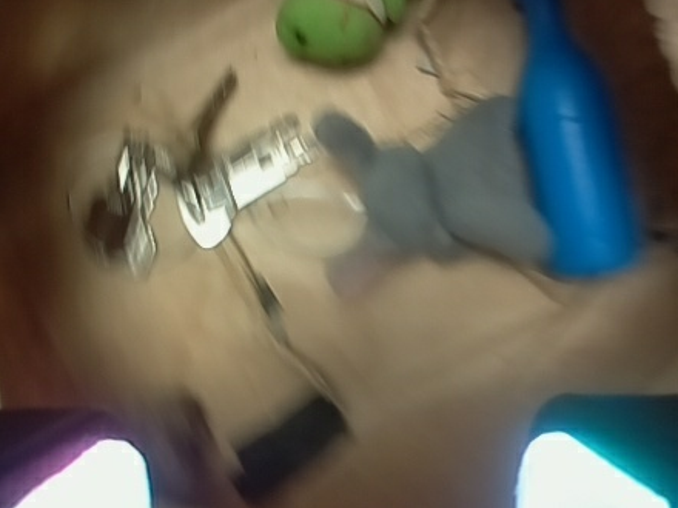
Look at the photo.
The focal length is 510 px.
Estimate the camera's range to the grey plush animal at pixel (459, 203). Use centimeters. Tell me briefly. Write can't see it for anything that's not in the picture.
Roughly 17.0 cm from the viewpoint.
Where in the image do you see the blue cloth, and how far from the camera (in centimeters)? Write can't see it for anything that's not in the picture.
can't see it
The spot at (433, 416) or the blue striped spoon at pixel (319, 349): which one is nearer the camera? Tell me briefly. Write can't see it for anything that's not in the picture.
can't see it
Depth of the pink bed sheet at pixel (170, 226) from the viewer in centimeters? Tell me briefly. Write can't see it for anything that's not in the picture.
can't see it
